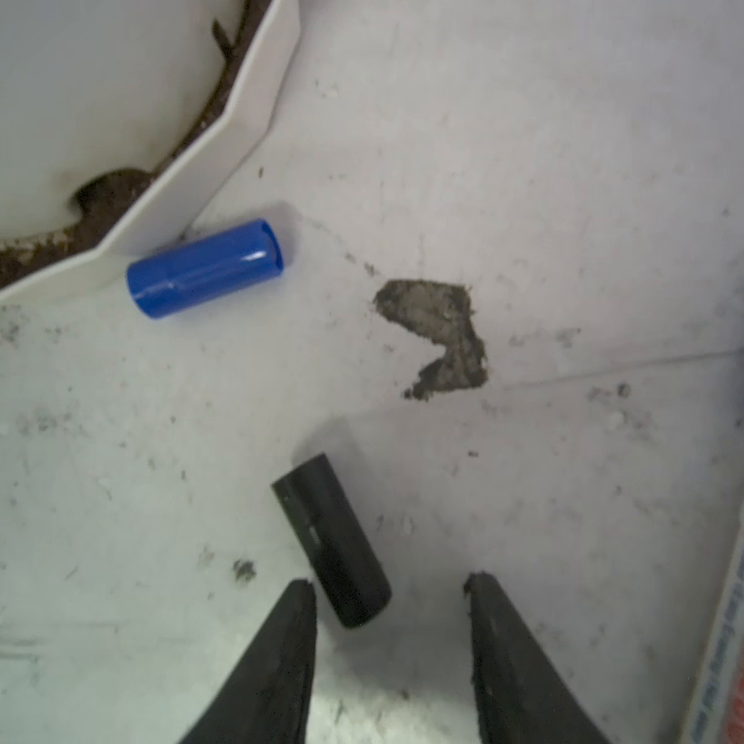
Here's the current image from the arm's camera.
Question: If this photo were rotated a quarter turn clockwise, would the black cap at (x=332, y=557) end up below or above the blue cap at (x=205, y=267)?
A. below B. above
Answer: A.

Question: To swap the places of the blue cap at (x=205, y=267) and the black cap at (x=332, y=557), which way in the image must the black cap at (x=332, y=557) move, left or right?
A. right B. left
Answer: B.

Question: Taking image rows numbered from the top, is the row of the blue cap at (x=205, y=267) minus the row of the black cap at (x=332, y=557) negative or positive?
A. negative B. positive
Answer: A.

